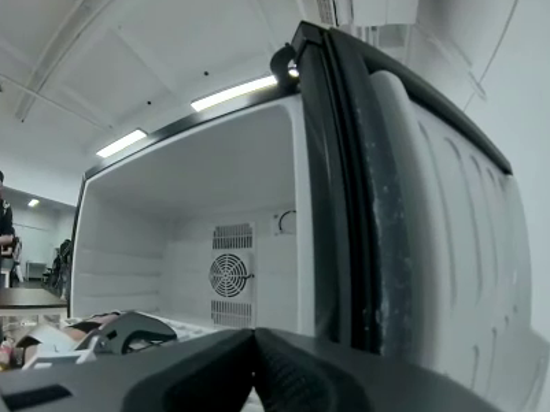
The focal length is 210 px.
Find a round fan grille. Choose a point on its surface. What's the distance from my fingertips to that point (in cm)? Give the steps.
Where the fingertips would meet: pixel (243, 320), depth ≈ 10.7 cm
Round fan grille: pixel (229, 277), depth ≈ 38.1 cm
Ahead = object depth - fingertip depth = 38.1 - 10.7 = 27.4 cm
Right of the fingertips ≈ -4.4 cm
Down from the fingertips ≈ 4.8 cm
Distance = sqrt(ahead^2 + right^2 + down^2) = sqrt(27.4^2 + (-4.4)^2 + 4.8^2) = 28.2 cm
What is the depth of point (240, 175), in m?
0.276
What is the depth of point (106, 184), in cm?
30.1
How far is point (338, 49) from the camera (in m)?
0.099
